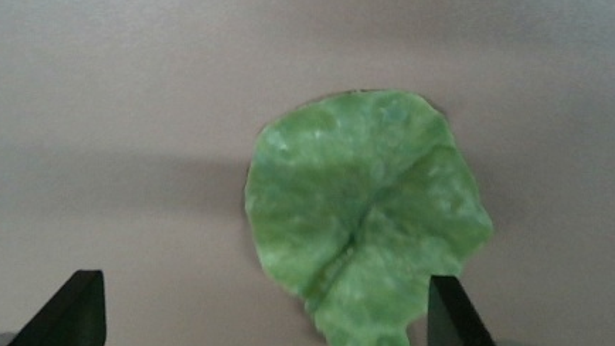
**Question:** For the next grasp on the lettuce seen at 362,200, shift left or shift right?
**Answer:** right

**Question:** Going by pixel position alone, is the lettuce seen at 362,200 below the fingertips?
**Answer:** no

